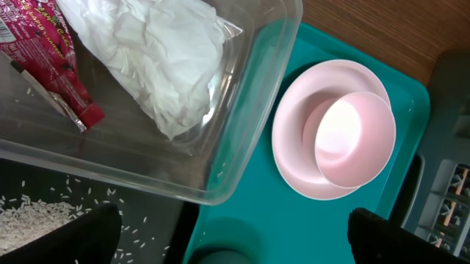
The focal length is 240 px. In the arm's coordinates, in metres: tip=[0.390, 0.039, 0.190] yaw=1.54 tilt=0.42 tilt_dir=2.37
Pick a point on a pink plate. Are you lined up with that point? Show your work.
Pink plate: at (294, 147)
Going straight down, the gripper lands at: (187, 137)
Offset right in the image ~ 0.141 m
Offset up in the image ~ -0.020 m
Image right, in the arm's axes = (cos(yaw), sin(yaw)) = (cos(1.54), sin(1.54)) = (0.031, 1.000)
Image up, in the arm's axes = (-sin(yaw), cos(yaw)) = (-1.000, 0.031)
Move = offset right * image right + offset up * image up = 0.141 * (0.031, 1.000) + (-0.020) * (-1.000, 0.031) = (0.024, 0.140) m
New position = tip + move = (0.390, 0.039) + (0.024, 0.140) = (0.414, 0.179) m
Length of the move = sqrt(0.024**2 + 0.140**2) = 0.142 m
Lined up (within 0.02 m)? 0.142 >= 0.02, so no
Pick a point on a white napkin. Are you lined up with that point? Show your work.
White napkin: at (161, 59)
Going straight down, the gripper lands at: (187, 137)
Offset right in the image ~ -0.025 m
Offset up in the image ~ 0.080 m
Image right, in the arm's axes = (cos(yaw), sin(yaw)) = (cos(1.54), sin(1.54)) = (0.031, 1.000)
Image up, in the arm's axes = (-sin(yaw), cos(yaw)) = (-1.000, 0.031)
Move = offset right * image right + offset up * image up = -0.025 * (0.031, 1.000) + 0.080 * (-1.000, 0.031) = (-0.081, -0.023) m
New position = tip + move = (0.390, 0.039) + (-0.081, -0.023) = (0.309, 0.016) m
Length of the move = sqrt((-0.081)**2 + (-0.023)**2) = 0.084 m
Lined up (within 0.02 m)? 0.084 >= 0.02, so no
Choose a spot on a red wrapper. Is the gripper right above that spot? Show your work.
Red wrapper: at (51, 66)
Going straight down, the gripper lands at: (187, 137)
Offset right in the image ~ -0.115 m
Offset up in the image ~ 0.070 m
Image right, in the arm's axes = (cos(yaw), sin(yaw)) = (cos(1.54), sin(1.54)) = (0.031, 1.000)
Image up, in the arm's axes = (-sin(yaw), cos(yaw)) = (-1.000, 0.031)
Move = offset right * image right + offset up * image up = -0.115 * (0.031, 1.000) + 0.070 * (-1.000, 0.031) = (-0.074, -0.113) m
New position = tip + move = (0.390, 0.039) + (-0.074, -0.113) = (0.316, -0.074) m
Length of the move = sqrt((-0.074)**2 + (-0.113)**2) = 0.135 m
Lined up (within 0.02 m)? 0.135 >= 0.02, so no
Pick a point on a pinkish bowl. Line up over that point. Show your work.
Pinkish bowl: at (352, 139)
Going straight down, the gripper lands at: (187, 137)
Offset right in the image ~ 0.238 m
Offset up in the image ~ -0.013 m
Image right, in the arm's axes = (cos(yaw), sin(yaw)) = (cos(1.54), sin(1.54)) = (0.031, 1.000)
Image up, in the arm's axes = (-sin(yaw), cos(yaw)) = (-1.000, 0.031)
Move = offset right * image right + offset up * image up = 0.238 * (0.031, 1.000) + (-0.013) * (-1.000, 0.031) = (0.020, 0.238) m
New position = tip + move = (0.390, 0.039) + (0.020, 0.238) = (0.410, 0.277) m
Length of the move = sqrt(0.020**2 + 0.238**2) = 0.239 m
Lined up already (within 0.02 m)? 0.239 >= 0.02, so no
